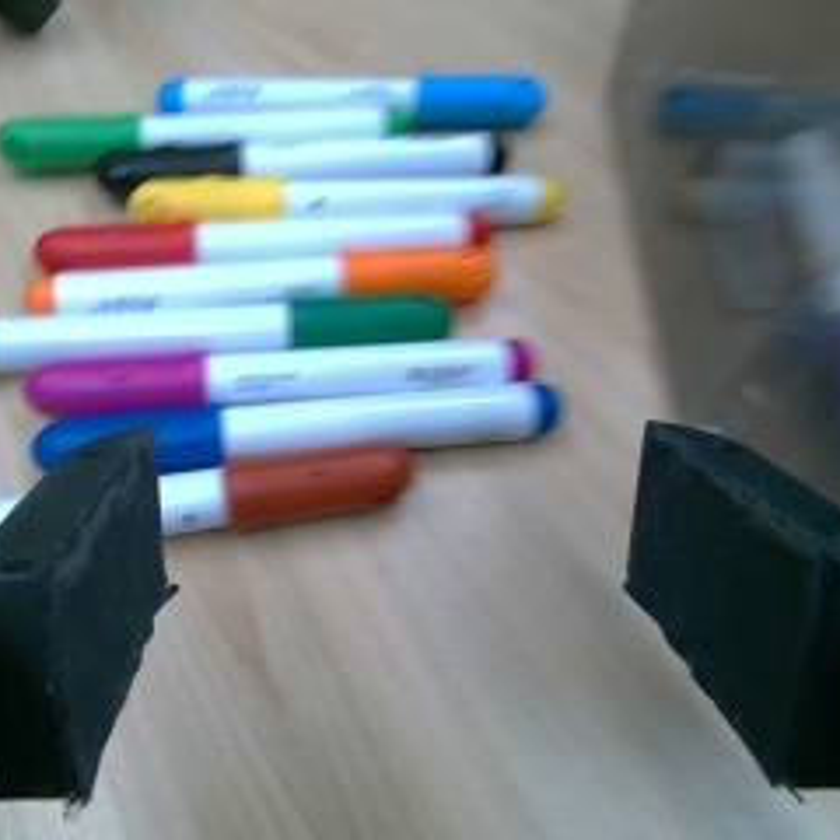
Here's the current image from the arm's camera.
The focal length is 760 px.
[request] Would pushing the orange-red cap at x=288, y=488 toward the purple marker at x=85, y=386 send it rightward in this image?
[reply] no
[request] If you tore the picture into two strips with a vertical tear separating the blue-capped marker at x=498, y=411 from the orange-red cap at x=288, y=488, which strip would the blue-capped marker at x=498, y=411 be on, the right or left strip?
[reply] right
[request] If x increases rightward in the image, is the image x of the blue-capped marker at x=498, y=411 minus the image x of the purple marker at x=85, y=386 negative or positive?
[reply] positive
